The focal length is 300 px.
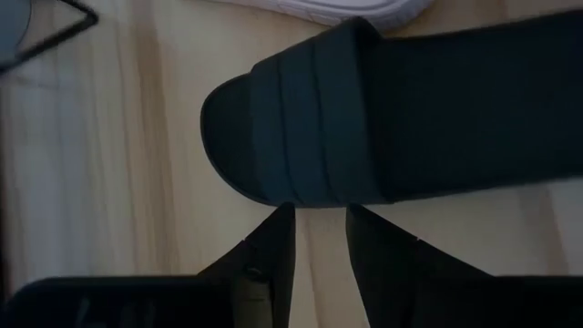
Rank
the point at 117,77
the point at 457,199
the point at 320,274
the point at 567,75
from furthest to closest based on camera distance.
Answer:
1. the point at 117,77
2. the point at 320,274
3. the point at 457,199
4. the point at 567,75

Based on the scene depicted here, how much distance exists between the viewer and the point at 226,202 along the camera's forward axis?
0.226 meters

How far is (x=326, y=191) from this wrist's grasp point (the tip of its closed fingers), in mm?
35

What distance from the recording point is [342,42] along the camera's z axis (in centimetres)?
13.2

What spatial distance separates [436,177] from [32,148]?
0.405 meters

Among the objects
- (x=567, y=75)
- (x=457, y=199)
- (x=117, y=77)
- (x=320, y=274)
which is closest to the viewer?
(x=567, y=75)

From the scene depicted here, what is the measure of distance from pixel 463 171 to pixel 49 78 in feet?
1.321

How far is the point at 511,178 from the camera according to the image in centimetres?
14.1

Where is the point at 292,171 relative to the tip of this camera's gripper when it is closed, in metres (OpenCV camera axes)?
(-0.011, -0.017, 0.038)

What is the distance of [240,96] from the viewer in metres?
0.188

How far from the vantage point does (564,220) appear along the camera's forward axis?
0.150 m

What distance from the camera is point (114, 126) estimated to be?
27.6 centimetres

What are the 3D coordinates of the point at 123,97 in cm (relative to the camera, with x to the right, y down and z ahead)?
(-15.9, -6.4, 27.3)

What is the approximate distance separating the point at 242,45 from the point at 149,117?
4.19 inches

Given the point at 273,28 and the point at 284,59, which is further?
the point at 273,28

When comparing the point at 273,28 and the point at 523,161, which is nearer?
the point at 523,161

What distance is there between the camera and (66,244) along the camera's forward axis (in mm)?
298

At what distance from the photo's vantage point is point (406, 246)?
0.071m

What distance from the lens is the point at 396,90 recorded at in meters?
0.159

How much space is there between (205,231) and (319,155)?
13.6 centimetres

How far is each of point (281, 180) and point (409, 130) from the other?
0.072 metres

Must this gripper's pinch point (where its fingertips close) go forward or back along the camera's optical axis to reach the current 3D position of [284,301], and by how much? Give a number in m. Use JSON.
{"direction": "back", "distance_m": 0.032}

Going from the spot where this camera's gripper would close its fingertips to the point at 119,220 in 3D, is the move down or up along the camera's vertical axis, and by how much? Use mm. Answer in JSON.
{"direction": "down", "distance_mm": 31}

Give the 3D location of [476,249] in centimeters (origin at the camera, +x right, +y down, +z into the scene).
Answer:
(10.2, 4.6, 16.3)

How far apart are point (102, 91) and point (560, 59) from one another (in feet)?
1.130

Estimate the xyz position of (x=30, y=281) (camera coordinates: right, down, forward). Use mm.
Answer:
(-287, 125, 318)
